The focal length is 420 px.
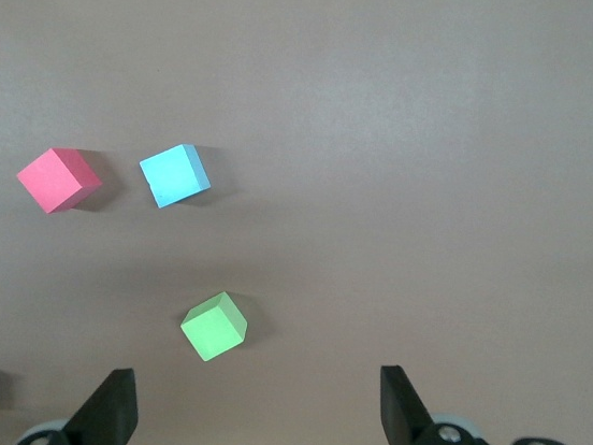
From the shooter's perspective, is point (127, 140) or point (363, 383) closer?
point (127, 140)

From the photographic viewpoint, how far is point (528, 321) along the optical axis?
0.595 meters

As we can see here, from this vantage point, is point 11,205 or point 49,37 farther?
point 11,205

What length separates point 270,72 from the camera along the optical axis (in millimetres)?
539

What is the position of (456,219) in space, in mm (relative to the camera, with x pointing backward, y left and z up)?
(-571, -218, 4)

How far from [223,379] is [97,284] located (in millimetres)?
229

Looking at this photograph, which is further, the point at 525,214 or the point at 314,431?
the point at 314,431

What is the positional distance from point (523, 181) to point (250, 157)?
14.49 inches

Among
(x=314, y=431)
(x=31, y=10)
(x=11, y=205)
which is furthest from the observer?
(x=314, y=431)

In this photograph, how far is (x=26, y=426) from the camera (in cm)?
61.9

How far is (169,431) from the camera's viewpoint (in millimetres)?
622

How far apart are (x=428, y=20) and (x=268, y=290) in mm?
414

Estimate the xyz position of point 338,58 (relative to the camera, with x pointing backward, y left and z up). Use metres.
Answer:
(-0.536, -0.055, 0.212)

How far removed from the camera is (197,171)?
51.2 centimetres

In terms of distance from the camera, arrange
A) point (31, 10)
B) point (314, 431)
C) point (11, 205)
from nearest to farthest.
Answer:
point (31, 10) < point (11, 205) < point (314, 431)

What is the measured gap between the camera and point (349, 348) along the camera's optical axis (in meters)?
0.601

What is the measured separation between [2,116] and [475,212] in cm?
65.3

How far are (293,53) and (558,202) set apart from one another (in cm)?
40.8

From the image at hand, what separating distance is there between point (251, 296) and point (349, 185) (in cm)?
20.6

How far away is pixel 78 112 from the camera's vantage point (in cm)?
54.6

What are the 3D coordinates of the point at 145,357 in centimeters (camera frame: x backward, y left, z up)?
(-60.2, 22.1, -19.8)

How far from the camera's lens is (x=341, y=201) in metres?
0.566

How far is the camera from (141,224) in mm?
571
